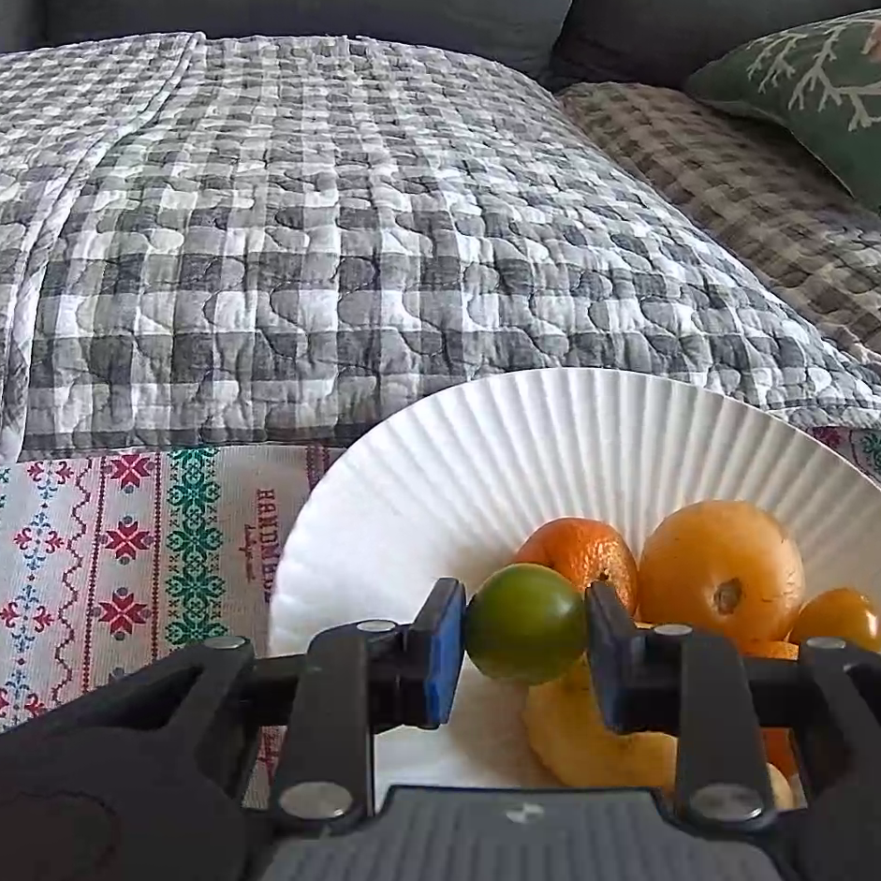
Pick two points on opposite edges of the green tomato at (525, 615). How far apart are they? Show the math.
Physical span: about 2.6 cm
Endpoints: (525, 564), (525, 683)
Apparent span = 683 - 564 = 119 px
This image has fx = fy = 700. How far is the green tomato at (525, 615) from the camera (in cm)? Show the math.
Distance from the camera = focal length * physical span / apparent span = 700 * 2.6 / 119 = 15.3 cm
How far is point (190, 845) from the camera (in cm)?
5.0
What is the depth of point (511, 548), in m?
0.213
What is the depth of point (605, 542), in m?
0.195
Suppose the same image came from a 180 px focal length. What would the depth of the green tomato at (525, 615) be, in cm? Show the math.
Distance from the camera = focal length * physical span / apparent span = 180 * 2.6 / 119 = 3.9 cm
